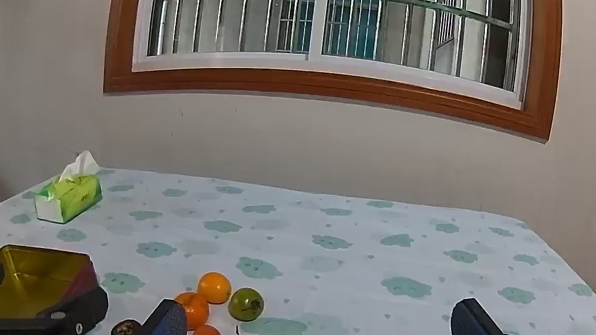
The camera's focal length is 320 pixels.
Question: Would a 2.5 centimeters slot accommodate the fruit at <246, 305> widthwise? Yes or no?
Answer: no

Question: Report the depth value at the fruit at <246, 305>. Roughly is fine.
Answer: 31 centimeters

